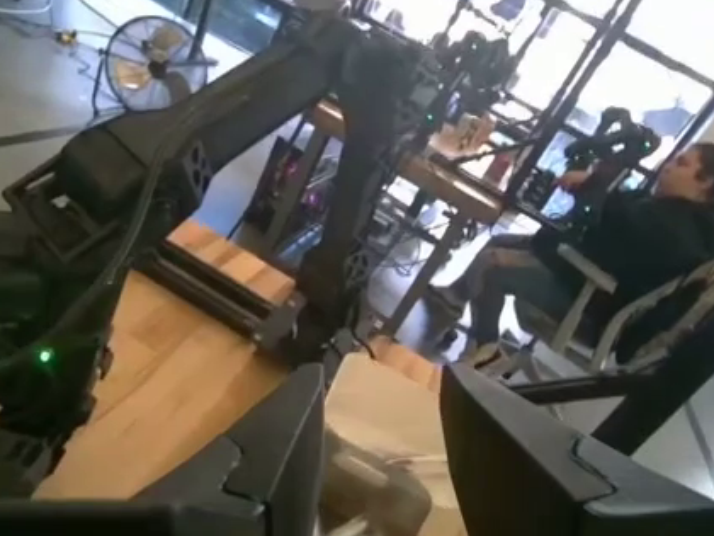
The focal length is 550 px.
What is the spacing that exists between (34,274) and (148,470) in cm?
26.0

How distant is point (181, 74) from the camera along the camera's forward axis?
10.544ft

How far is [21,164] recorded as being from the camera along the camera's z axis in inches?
91.55

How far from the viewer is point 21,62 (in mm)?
3131

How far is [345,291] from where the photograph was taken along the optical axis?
2.169 ft

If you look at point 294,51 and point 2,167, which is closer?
point 294,51

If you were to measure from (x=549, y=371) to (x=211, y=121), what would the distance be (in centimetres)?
252.8

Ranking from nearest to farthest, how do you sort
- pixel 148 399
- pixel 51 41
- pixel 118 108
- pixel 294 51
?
1. pixel 294 51
2. pixel 148 399
3. pixel 118 108
4. pixel 51 41

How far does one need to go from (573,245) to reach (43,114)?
8.545 feet

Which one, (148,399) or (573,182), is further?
(573,182)

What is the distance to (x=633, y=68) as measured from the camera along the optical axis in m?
4.252

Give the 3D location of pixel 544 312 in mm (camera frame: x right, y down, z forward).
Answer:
(767, 182, 2268)

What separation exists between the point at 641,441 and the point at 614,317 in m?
1.689

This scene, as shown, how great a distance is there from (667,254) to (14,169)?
8.495 ft

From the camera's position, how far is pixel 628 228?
6.588 ft

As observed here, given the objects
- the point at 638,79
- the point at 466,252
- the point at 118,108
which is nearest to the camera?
the point at 466,252

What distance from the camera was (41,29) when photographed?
3.617 metres

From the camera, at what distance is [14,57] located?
3142 millimetres

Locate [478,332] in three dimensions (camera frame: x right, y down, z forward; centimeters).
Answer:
(53.2, 28.6, 243.3)

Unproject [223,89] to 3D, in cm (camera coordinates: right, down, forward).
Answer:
(-9.0, -12.0, 37.0)

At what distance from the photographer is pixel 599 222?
205.0 cm

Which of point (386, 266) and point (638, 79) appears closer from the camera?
point (386, 266)

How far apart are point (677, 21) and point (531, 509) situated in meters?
4.930
